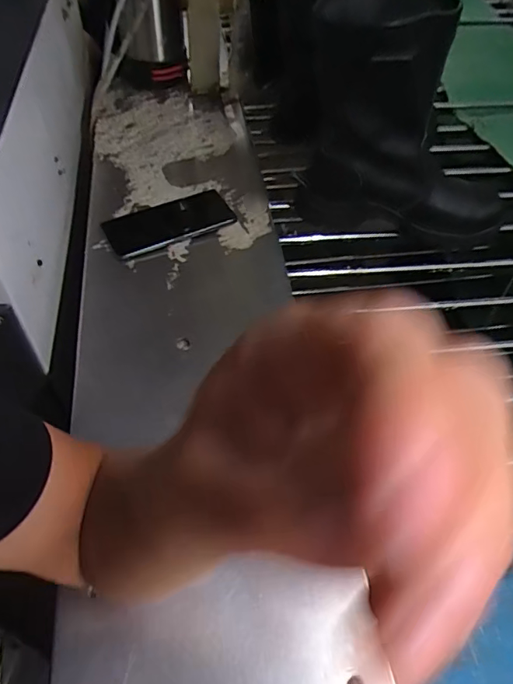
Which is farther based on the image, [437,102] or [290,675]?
[437,102]

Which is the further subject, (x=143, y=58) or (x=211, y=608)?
(x=143, y=58)

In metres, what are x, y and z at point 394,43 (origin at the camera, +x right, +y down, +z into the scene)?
(0.133, -0.288, 0.479)

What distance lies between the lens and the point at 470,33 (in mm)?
1092

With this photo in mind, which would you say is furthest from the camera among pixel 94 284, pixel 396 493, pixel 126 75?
pixel 126 75

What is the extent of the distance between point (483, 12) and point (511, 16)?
0.271ft

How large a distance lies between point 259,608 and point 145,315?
330mm

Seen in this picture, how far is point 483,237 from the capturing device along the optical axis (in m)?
0.683

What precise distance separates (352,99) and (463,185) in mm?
243

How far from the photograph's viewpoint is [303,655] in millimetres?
355

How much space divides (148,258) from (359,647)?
1.524 feet

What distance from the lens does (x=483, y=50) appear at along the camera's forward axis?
1067 millimetres

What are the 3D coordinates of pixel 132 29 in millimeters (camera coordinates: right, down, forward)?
(-205, -518, 822)

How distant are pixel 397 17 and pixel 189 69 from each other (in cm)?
57.0

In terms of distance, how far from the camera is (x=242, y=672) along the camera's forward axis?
0.349 m

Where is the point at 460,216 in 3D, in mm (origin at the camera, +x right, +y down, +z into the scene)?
(278, -171, 676)

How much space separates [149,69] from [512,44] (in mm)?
814

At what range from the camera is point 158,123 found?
85.0 cm

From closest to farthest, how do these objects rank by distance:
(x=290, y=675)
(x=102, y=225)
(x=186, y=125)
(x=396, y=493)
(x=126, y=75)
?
1. (x=396, y=493)
2. (x=290, y=675)
3. (x=102, y=225)
4. (x=186, y=125)
5. (x=126, y=75)

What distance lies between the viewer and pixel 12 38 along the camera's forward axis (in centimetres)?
56.2

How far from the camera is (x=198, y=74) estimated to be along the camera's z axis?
0.952 metres

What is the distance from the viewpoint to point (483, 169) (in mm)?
825

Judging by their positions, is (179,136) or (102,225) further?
(179,136)
